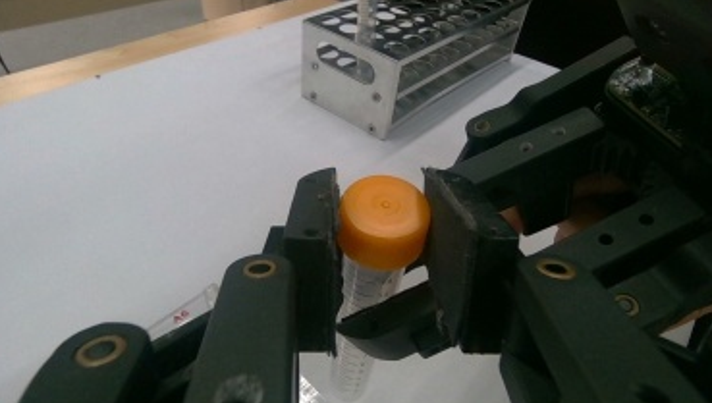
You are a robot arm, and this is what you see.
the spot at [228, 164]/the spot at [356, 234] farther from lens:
spot at [228, 164]
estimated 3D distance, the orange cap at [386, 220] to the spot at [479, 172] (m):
0.044
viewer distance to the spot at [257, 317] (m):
0.060
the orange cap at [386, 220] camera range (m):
0.097
